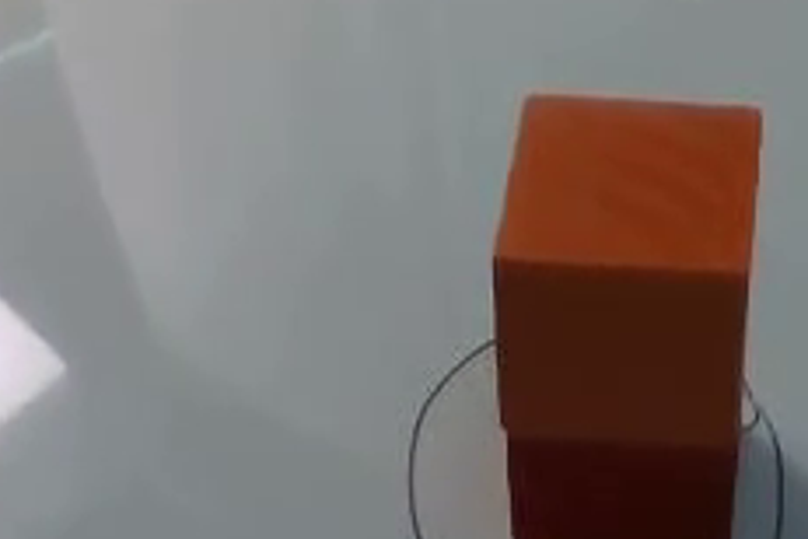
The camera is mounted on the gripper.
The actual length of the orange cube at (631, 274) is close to 6.7 centimeters.
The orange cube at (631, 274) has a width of 4.8 centimeters.
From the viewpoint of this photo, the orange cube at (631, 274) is 39.7 centimeters away.
